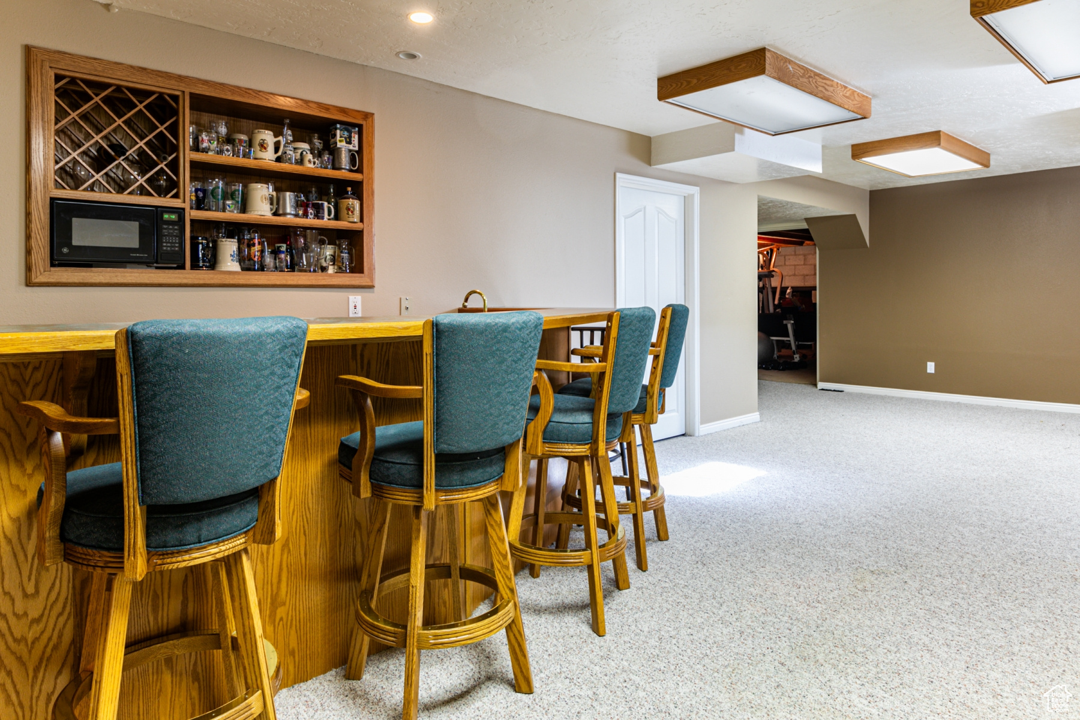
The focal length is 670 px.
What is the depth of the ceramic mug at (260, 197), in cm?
304.5
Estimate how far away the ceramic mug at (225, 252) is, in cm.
296.3
